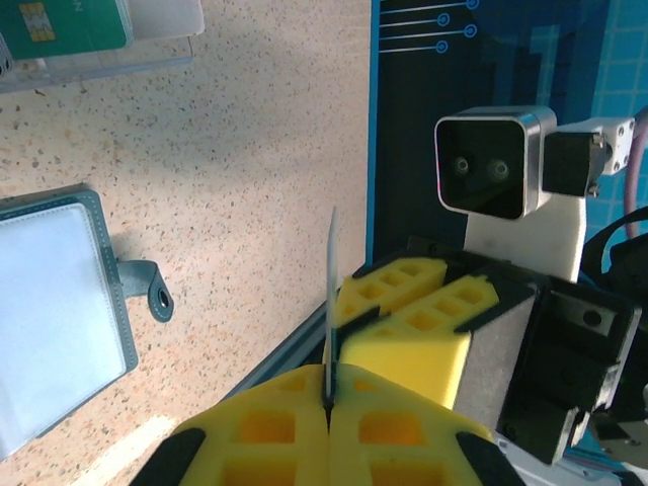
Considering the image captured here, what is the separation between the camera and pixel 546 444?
0.482ft

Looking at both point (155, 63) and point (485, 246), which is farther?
point (155, 63)

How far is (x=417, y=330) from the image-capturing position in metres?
0.124

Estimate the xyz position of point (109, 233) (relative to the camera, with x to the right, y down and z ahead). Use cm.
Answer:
(-11.4, -0.5, 20.8)

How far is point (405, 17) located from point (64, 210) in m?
0.583

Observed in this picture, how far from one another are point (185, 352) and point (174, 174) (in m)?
0.122

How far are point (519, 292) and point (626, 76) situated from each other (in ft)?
1.786

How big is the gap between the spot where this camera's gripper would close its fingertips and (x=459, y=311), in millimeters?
60

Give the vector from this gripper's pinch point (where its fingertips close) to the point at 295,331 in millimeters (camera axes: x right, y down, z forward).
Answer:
(-33, 62, 334)

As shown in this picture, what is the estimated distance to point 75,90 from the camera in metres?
0.182

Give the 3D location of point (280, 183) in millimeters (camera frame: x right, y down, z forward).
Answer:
(-40, -55, 368)

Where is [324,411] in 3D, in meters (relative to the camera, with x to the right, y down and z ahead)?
(0.000, 0.029, 0.068)

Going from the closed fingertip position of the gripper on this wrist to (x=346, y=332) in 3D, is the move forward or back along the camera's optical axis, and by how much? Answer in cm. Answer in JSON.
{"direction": "forward", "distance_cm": 3.5}

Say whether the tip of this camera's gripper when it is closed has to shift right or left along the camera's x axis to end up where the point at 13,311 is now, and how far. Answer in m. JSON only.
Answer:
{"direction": "left", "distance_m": 0.128}

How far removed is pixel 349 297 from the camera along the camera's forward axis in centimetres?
14.7

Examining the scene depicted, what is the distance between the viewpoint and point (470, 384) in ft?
0.420

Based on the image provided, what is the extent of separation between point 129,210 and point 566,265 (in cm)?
21.8

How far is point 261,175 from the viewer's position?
13.22 inches

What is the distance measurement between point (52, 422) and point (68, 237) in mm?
86

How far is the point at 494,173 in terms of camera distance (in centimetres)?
15.6

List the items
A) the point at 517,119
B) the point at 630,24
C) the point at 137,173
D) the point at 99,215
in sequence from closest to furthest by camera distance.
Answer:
the point at 517,119 → the point at 99,215 → the point at 137,173 → the point at 630,24

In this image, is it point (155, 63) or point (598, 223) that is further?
point (598, 223)

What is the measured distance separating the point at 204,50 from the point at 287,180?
0.145 metres

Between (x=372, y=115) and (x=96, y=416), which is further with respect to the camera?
(x=372, y=115)

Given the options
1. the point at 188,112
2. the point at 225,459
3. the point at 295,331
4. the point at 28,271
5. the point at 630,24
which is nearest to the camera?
the point at 225,459

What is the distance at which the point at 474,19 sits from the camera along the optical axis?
561mm

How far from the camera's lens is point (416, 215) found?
664 millimetres
